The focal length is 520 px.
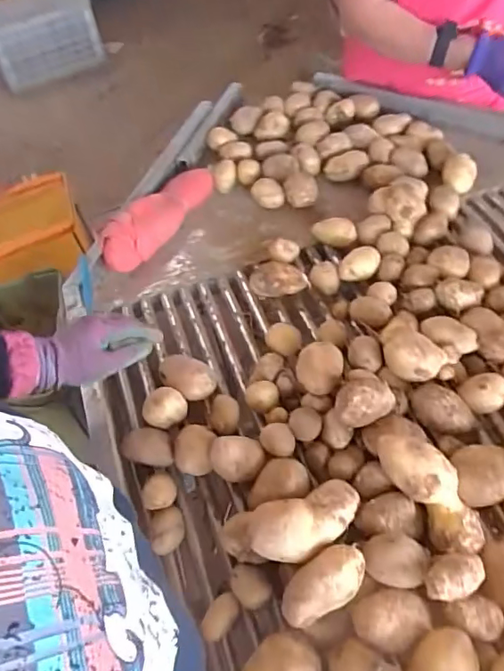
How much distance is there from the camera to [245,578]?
585mm

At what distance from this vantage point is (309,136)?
1.056 meters

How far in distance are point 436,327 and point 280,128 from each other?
58.5 centimetres

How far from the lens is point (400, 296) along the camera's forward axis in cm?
81.4

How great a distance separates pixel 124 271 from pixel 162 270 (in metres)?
0.065

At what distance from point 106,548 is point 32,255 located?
3.354 ft

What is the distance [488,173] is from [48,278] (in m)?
0.963

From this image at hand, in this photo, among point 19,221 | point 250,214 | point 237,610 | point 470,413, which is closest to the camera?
point 237,610

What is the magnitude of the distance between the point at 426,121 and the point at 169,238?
58.7cm

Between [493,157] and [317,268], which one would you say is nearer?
[317,268]

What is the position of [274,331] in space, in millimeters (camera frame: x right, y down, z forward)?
(35, -6, 791)

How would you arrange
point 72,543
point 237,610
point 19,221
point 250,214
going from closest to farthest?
point 72,543 → point 237,610 → point 250,214 → point 19,221

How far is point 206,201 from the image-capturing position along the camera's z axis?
983 millimetres

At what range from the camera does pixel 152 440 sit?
68.2cm

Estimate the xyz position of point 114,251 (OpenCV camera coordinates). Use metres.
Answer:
(-0.232, -0.142, 0.870)

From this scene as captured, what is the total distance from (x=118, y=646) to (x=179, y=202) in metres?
0.795

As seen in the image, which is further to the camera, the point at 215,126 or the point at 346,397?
the point at 215,126

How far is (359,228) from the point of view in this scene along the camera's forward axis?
913mm

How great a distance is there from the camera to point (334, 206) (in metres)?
0.965

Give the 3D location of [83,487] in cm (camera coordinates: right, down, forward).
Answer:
(-11.6, 10.4, 35.5)

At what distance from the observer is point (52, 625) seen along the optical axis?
0.268 m

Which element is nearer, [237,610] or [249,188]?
[237,610]

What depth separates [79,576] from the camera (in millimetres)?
302
